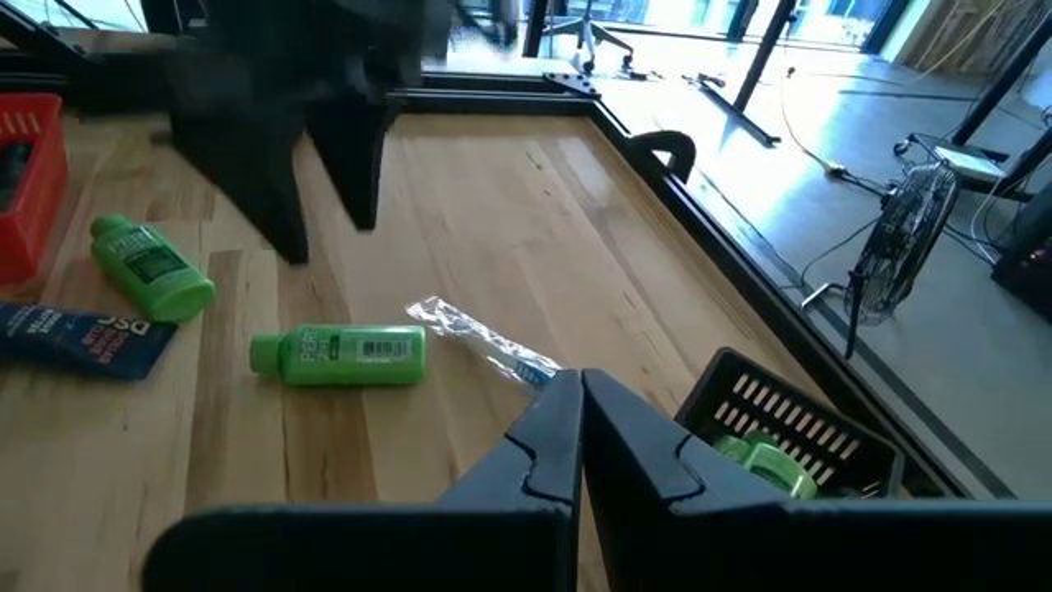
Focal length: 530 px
**Please work out how wide the green bottle at <322, 354> is. Answer in centimeters. Return JSON.**
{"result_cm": 3.3}

**What size is the green bottle at <322, 354> along its longest edge, in centimeters? Return JSON.**
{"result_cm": 9.8}

